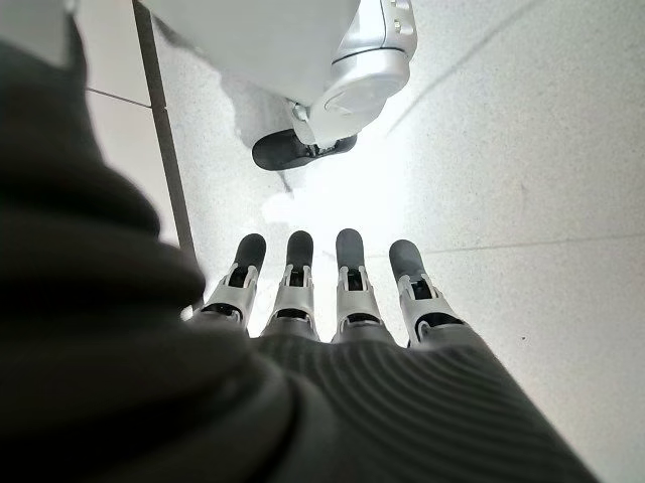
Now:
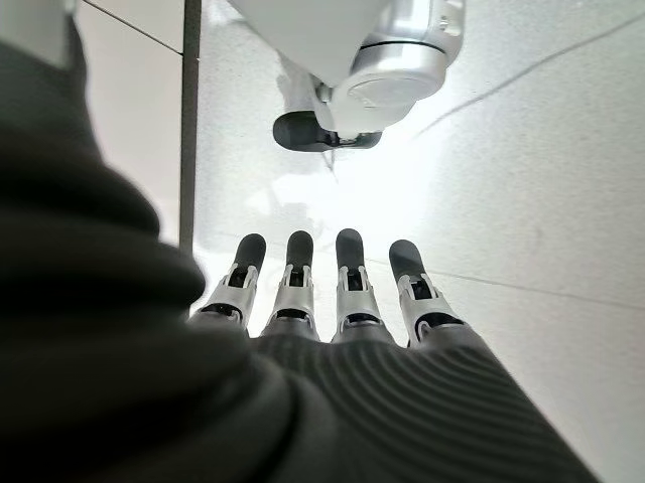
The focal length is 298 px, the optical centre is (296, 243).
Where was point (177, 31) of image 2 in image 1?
[142, 87]
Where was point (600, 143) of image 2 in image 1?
[556, 94]
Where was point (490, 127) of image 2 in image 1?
[453, 104]
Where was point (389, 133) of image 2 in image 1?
[364, 133]
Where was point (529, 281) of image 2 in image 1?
[527, 236]
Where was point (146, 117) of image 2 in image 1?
[134, 175]
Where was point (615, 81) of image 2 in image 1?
[555, 34]
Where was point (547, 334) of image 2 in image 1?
[558, 281]
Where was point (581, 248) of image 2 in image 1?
[565, 193]
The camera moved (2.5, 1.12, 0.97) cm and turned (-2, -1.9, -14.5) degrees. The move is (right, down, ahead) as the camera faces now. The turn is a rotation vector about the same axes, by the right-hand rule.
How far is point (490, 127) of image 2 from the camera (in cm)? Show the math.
Match in image 1: (453, 104)
Lens distortion: small
With the camera's turn undone = (453, 104) rotated by (2, 1.9, 14.5) degrees = (501, 135)
Shift in x = 501 - 490 = 11 px
Pixels from centre = 501 - 296 = 205 px
Depth = (focal length × move right - pixels from centre × move ahead) / shift = (298 × 2.5 - 205 × 0.97) / 11 = (745 - 198.85) / 11 = 546.15 / 11 = 49.6 cm
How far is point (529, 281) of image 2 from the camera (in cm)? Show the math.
Match in image 1: (527, 236)
Lens distortion: small
With the camera's turn undone = (527, 236) rotated by (2, 1.9, 14.5) degrees = (538, 286)
Shift in x = 538 - 529 = 9 px, too small to triangulate
Depth ≈ 53.2 cm
